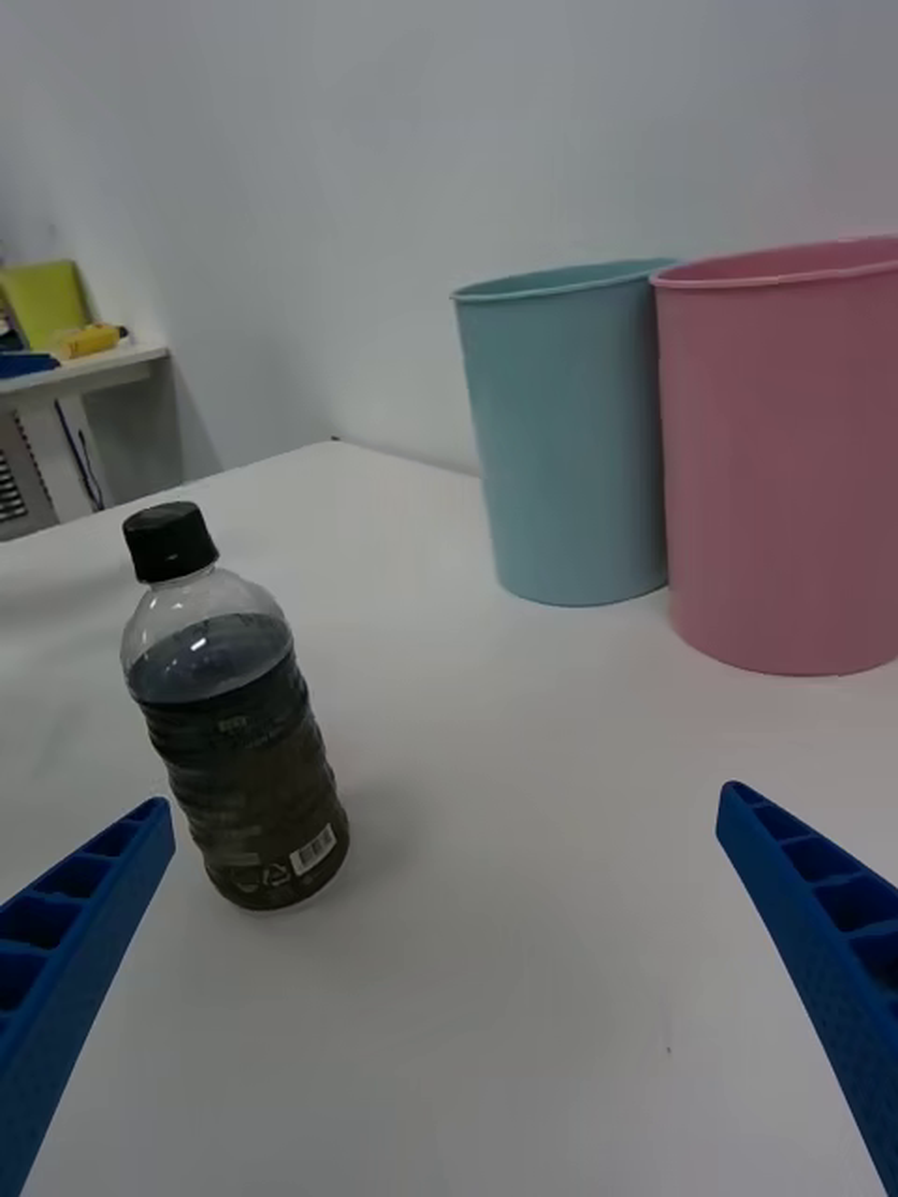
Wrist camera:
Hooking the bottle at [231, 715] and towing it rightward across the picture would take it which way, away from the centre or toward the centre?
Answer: Toward the centre
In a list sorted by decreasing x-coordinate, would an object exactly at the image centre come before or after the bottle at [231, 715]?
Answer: Before
